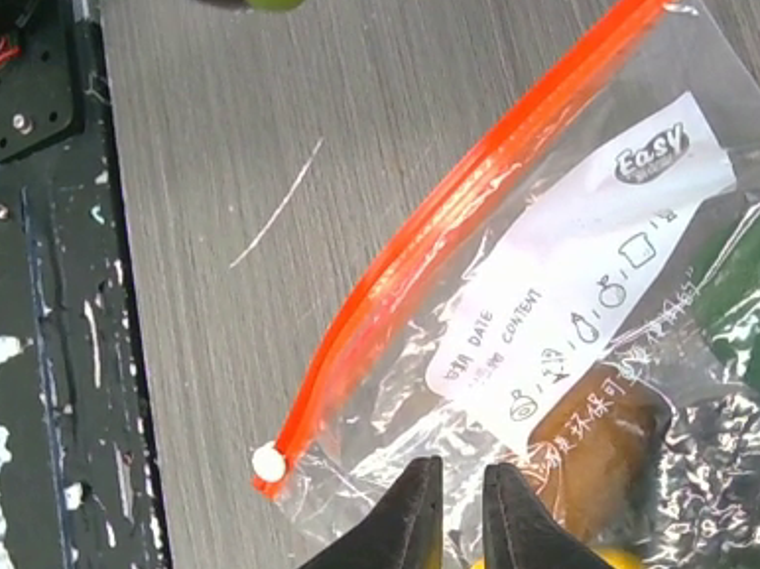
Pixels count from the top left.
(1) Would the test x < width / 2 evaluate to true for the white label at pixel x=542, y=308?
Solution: no
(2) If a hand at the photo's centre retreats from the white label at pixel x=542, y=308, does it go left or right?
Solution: left
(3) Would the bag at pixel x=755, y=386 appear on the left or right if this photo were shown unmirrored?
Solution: right
